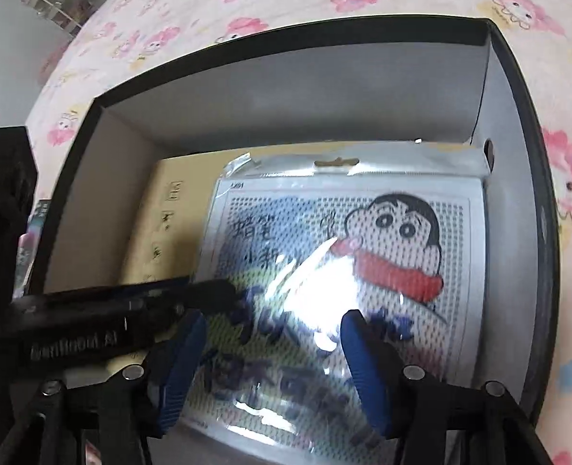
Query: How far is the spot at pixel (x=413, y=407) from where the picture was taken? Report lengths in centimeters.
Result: It's about 6.3 centimeters away.
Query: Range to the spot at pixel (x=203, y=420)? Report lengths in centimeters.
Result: The depth is 15.5 centimeters.
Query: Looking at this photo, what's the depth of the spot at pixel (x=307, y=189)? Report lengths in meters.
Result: Looks like 0.173 meters.
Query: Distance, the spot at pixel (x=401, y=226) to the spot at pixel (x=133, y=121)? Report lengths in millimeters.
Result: I'd say 237 millimeters.
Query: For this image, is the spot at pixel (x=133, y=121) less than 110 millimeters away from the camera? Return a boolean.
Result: false
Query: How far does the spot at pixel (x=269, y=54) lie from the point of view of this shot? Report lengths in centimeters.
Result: Roughly 14.8 centimeters from the viewpoint.
